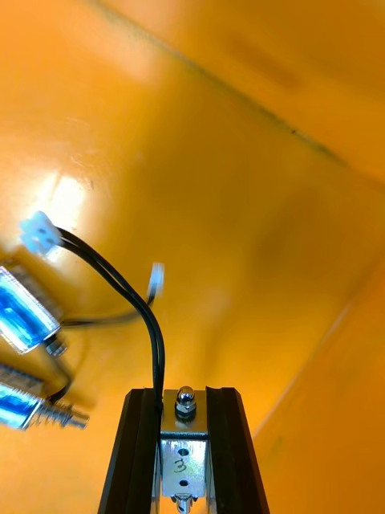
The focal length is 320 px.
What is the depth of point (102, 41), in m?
0.102
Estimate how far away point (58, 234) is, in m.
0.117
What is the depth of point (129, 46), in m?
0.103
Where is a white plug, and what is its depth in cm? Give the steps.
Location: (39, 233)
Edge pixels: (29, 219), (49, 249)
Size in the image = sqrt((49 - 29)**2 + (249 - 219)**2) = 36 px
Physical size ~ 1.3 cm
Distance = focal length * physical size / size in the image = 320 * 1.3 / 36 = 11.6 cm
